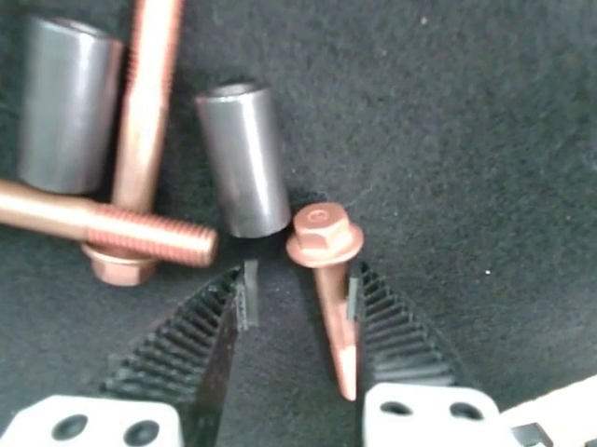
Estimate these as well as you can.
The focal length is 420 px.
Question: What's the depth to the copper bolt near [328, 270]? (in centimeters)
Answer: 11.5 cm.

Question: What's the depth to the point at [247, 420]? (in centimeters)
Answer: 14.8 cm.

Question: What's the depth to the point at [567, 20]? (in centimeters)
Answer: 10.0 cm.

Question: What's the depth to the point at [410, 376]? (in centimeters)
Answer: 8.7 cm.

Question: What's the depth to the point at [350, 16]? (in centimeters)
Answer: 9.8 cm.

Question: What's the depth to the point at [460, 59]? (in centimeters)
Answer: 10.2 cm.

